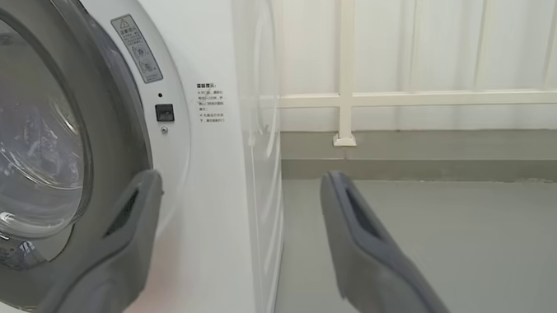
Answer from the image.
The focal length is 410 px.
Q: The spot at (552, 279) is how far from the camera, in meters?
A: Close to 0.850 meters.
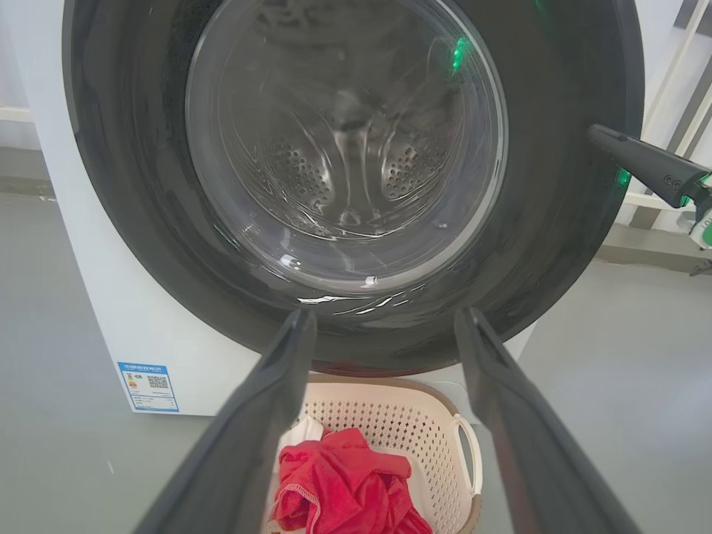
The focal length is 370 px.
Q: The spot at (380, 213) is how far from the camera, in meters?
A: Close to 0.426 meters.
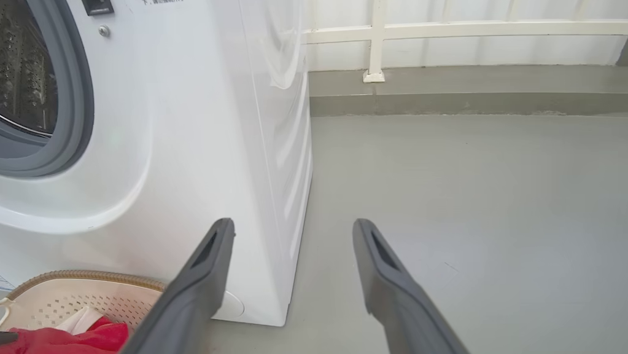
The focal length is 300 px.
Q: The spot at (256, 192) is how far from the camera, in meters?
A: Close to 0.273 meters.
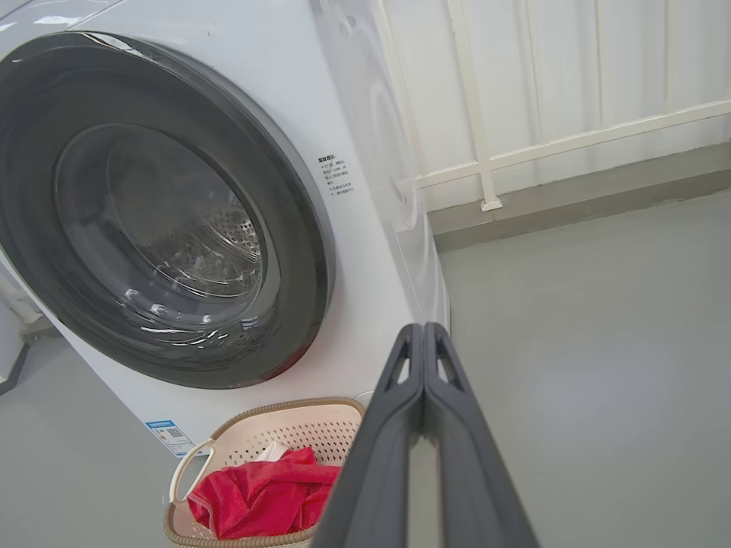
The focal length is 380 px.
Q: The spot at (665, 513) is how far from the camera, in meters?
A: Close to 0.401 meters.
